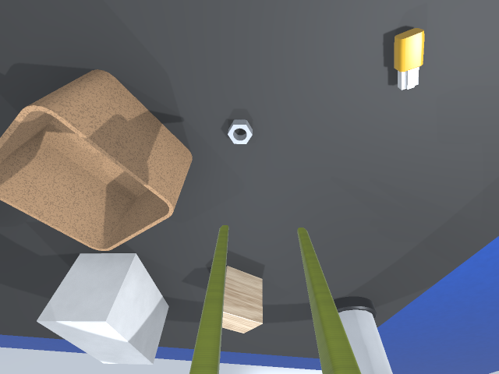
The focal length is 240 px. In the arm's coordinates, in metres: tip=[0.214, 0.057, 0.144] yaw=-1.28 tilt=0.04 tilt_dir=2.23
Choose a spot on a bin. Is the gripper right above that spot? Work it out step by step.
Bin: pixel (83, 174)
Where the gripper would land: (261, 122)
Gap right in the picture ≈ -0.179 m
Gap up in the picture ≈ -0.068 m
Picture right, in the arm's axes = (cos(yaw), sin(yaw)) = (cos(-1.28), sin(-1.28)) = (0.287, -0.958)
Picture up, in the arm's axes = (-sin(yaw), cos(yaw)) = (0.958, 0.287)
Move = gap right × picture right + gap up × picture up = -0.179 × (0.287, -0.958) + (-0.068) × (0.958, 0.287) = (-0.117, 0.152) m
Goal = tip + move = (0.214, 0.057) + (-0.117, 0.152) = (0.097, 0.209) m
Distance to move = √((-0.117)² + 0.152²) = 0.192 m
Lined up (within 0.02 m)? 0.192 ≥ 0.02, so no
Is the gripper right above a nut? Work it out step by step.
Nut: pixel (238, 137)
Where the gripper would land: (261, 122)
Gap right in the picture ≈ -0.019 m
Gap up in the picture ≈ -0.014 m
Picture right, in the arm's axes = (cos(yaw), sin(yaw)) = (cos(-1.28), sin(-1.28)) = (0.287, -0.958)
Picture up, in the arm's axes = (-sin(yaw), cos(yaw)) = (0.958, 0.287)
Move = gap right × picture right + gap up × picture up = -0.019 × (0.287, -0.958) + (-0.014) × (0.958, 0.287) = (-0.019, 0.014) m
Goal = tip + move = (0.214, 0.057) + (-0.019, 0.014) = (0.195, 0.071) m
Distance to move = √((-0.019)² + 0.014²) = 0.024 m
Lined up (within 0.02 m)? 0.024 ≥ 0.02, so no
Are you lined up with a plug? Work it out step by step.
Plug: pixel (408, 57)
Where the gripper would land: (261, 122)
Gap right in the picture ≈ 0.098 m
Gap up in the picture ≈ 0.063 m
Picture right, in the arm's axes = (cos(yaw), sin(yaw)) = (cos(-1.28), sin(-1.28)) = (0.287, -0.958)
Picture up, in the arm's axes = (-sin(yaw), cos(yaw)) = (0.958, 0.287)
Move = gap right × picture right + gap up × picture up = 0.098 × (0.287, -0.958) + 0.063 × (0.958, 0.287) = (0.088, -0.076) m
Goal = tip + move = (0.214, 0.057) + (0.088, -0.076) = (0.302, -0.019) m
Distance to move = √(0.088² + (-0.076)²) = 0.116 m
Lined up (within 0.02 m)? 0.116 ≥ 0.02, so no
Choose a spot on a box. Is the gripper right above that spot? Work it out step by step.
Box: pixel (108, 308)
Where the gripper would land: (261, 122)
Gap right in the picture ≈ -0.169 m
Gap up in the picture ≈ -0.223 m
Picture right, in the arm's axes = (cos(yaw), sin(yaw)) = (cos(-1.28), sin(-1.28)) = (0.287, -0.958)
Picture up, in the arm's axes = (-sin(yaw), cos(yaw)) = (0.958, 0.287)
Move = gap right × picture right + gap up × picture up = -0.169 × (0.287, -0.958) + (-0.223) × (0.958, 0.287) = (-0.262, 0.098) m
Goal = tip + move = (0.214, 0.057) + (-0.262, 0.098) = (-0.048, 0.155) m
Distance to move = √((-0.262)² + 0.098²) = 0.280 m
Lined up (within 0.02 m)? 0.280 ≥ 0.02, so no
